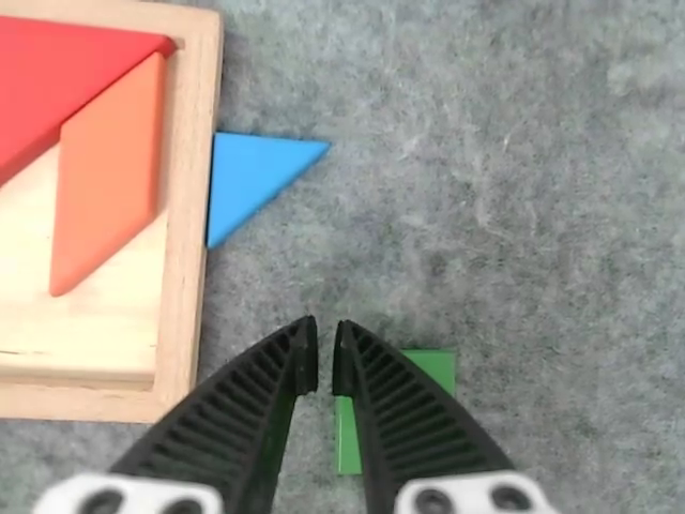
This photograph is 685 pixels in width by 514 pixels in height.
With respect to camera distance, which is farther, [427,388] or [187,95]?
[187,95]

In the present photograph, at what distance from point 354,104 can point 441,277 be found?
6.2 centimetres

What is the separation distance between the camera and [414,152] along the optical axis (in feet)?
0.52

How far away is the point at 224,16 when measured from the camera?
0.15 meters

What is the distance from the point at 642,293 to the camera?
0.533ft

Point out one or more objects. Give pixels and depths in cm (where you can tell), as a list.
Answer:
- light blue triangle (253,176): 14.6 cm
- green square (431,371)

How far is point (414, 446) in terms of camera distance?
86mm

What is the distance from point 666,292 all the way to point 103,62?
7.51 inches

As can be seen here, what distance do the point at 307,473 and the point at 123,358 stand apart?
0.214 feet

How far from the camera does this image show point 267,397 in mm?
99

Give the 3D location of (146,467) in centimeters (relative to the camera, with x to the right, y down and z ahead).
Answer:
(-3.1, 3.5, 8.0)

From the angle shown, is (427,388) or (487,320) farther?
(487,320)

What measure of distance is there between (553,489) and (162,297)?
0.452 feet

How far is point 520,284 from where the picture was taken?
0.16 m

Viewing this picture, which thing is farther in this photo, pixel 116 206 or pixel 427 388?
pixel 116 206

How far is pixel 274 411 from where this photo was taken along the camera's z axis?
0.319 feet

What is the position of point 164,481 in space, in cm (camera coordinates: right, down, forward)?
(-2.7, 3.6, 7.6)

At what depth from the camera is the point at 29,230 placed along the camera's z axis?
0.468 ft
